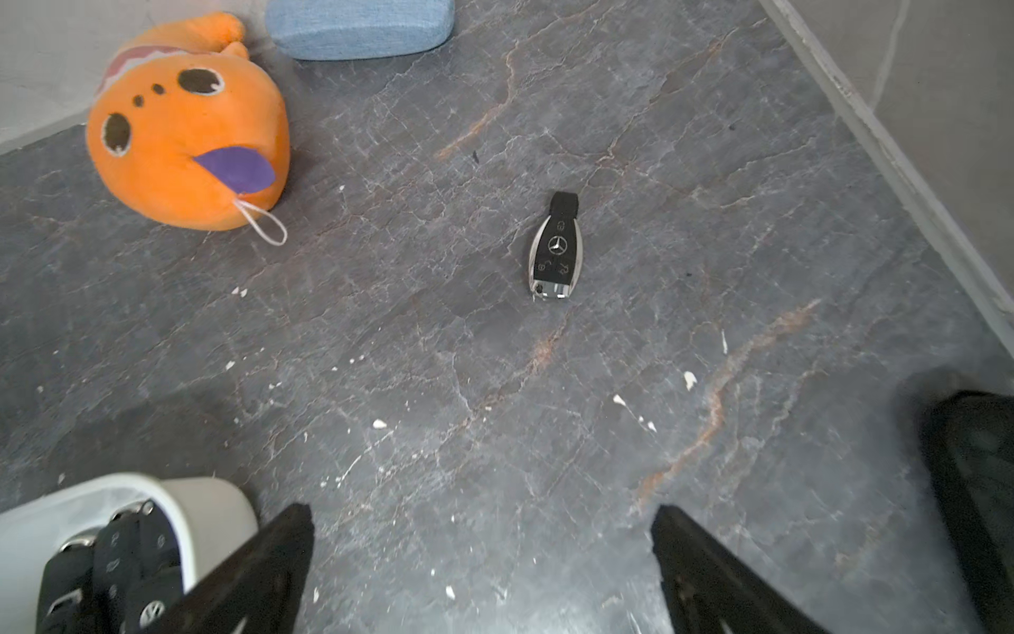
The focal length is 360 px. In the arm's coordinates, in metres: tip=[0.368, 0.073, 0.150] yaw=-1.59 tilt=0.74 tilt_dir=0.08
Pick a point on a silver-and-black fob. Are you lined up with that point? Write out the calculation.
Silver-and-black fob: at (554, 256)
Where the gripper would land if it went straight down: (510, 463)
Error right in the image ~ 0.033 m
Error up in the image ~ 0.126 m
Image right, in the arm's axes = (cos(yaw), sin(yaw)) = (cos(-1.59), sin(-1.59)) = (-0.019, -1.000)
Image up, in the arm's axes = (-sin(yaw), cos(yaw)) = (1.000, -0.019)
Move = error right * image right + error up * image up = 0.033 * (-0.019, -1.000) + 0.126 * (1.000, -0.019) = (0.125, -0.035) m
Goal = tip + move = (0.368, 0.073) + (0.125, -0.035) = (0.493, 0.038) m
Length of the move = sqrt(0.125**2 + (-0.035)**2) = 0.130 m
Lined up (within 0.02 m)? 0.130 >= 0.02, so no
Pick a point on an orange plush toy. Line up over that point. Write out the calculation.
Orange plush toy: at (188, 124)
Where the gripper would land if it went straight down: (510, 463)
Error right in the image ~ -0.178 m
Error up in the image ~ 0.177 m
Image right, in the arm's axes = (cos(yaw), sin(yaw)) = (cos(-1.59), sin(-1.59)) = (-0.019, -1.000)
Image up, in the arm's axes = (-sin(yaw), cos(yaw)) = (1.000, -0.019)
Move = error right * image right + error up * image up = -0.178 * (-0.019, -1.000) + 0.177 * (1.000, -0.019) = (0.180, 0.175) m
Goal = tip + move = (0.368, 0.073) + (0.180, 0.175) = (0.548, 0.248) m
Length of the move = sqrt(0.180**2 + 0.175**2) = 0.251 m
Lined up already (within 0.02 m)? 0.251 >= 0.02, so no
